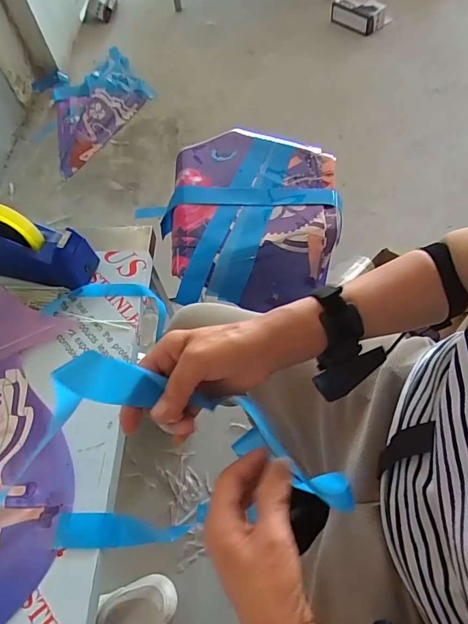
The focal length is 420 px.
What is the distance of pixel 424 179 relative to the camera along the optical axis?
1403mm

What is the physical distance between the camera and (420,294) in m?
0.391

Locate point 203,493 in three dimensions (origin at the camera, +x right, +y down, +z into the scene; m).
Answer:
(-0.070, 0.419, 0.958)

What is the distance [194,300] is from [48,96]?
1.524 m

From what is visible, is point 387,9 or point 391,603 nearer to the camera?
point 391,603

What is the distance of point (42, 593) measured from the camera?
48.1 cm

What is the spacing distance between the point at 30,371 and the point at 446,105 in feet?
5.223

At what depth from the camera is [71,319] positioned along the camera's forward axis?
664mm

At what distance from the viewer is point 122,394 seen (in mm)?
349

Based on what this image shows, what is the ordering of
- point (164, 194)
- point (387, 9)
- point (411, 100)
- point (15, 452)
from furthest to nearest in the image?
point (387, 9) → point (411, 100) → point (164, 194) → point (15, 452)

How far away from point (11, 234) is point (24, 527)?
1.364 ft

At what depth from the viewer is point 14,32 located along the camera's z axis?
63.62 inches

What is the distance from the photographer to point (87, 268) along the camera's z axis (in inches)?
27.17

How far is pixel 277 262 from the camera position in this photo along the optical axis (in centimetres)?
75.0

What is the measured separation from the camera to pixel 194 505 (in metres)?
0.947

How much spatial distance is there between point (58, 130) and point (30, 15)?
39.0 centimetres

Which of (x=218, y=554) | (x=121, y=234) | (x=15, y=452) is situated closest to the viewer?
(x=218, y=554)

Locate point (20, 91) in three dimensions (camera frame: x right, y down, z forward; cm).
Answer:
(-86.5, -89.1, 169.2)

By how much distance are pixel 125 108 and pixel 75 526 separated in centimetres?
164.2

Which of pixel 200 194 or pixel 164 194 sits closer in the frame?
pixel 200 194

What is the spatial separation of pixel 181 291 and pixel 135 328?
11.9 cm

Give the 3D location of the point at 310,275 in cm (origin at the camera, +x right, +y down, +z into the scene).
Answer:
(13.8, -6.7, 76.3)

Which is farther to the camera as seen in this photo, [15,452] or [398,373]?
[15,452]
